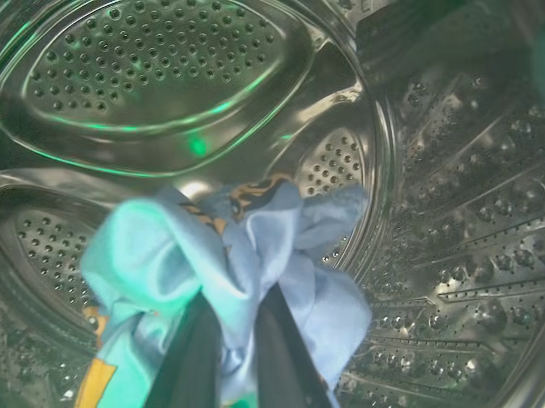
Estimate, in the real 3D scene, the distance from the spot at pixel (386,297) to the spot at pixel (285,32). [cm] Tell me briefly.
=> Roughly 33.9 centimetres in a straight line.
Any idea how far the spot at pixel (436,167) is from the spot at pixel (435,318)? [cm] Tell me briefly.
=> Best guess: 16.4 centimetres.
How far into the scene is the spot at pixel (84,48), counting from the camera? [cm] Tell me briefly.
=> The camera is 25.6 centimetres from the spot at pixel (84,48).
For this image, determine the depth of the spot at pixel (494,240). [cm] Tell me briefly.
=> It's roughly 27.2 centimetres from the lens.
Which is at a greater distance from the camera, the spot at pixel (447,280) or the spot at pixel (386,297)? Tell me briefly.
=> It's the spot at pixel (386,297).
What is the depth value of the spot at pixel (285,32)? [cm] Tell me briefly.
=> Somewhere near 30.6 centimetres.
